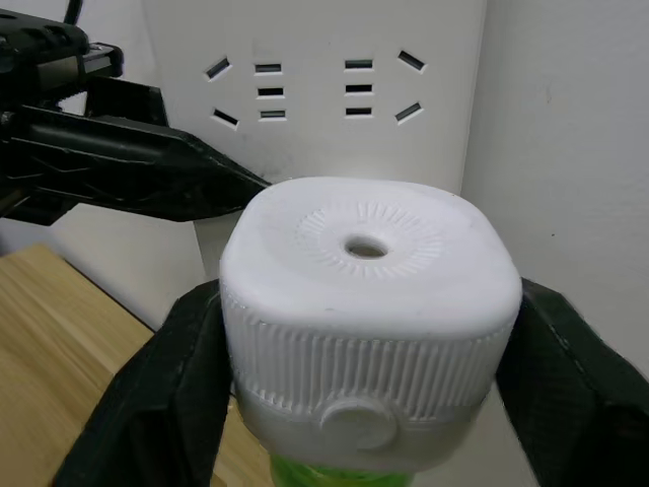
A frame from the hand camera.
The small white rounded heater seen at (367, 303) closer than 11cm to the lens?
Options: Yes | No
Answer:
Yes
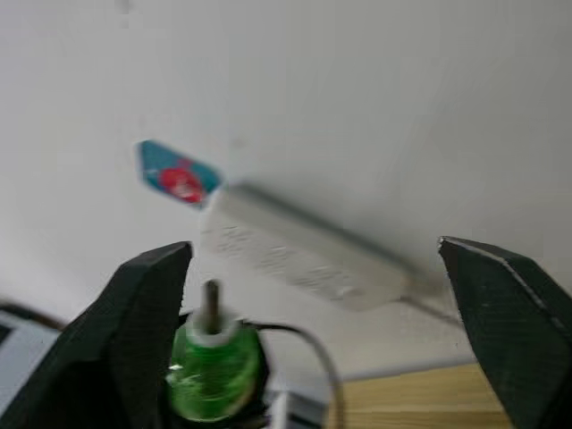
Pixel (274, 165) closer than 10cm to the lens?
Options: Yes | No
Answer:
No
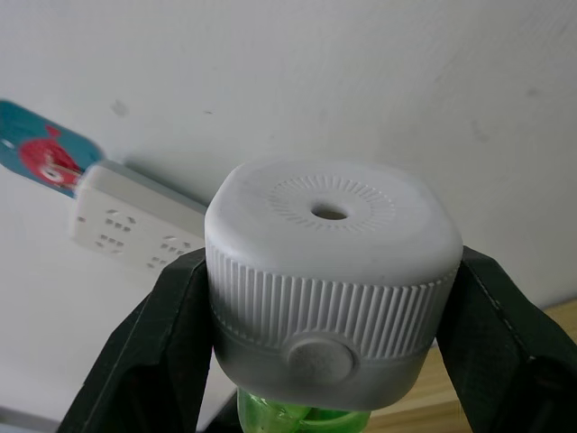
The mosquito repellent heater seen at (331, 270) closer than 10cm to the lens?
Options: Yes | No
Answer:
Yes
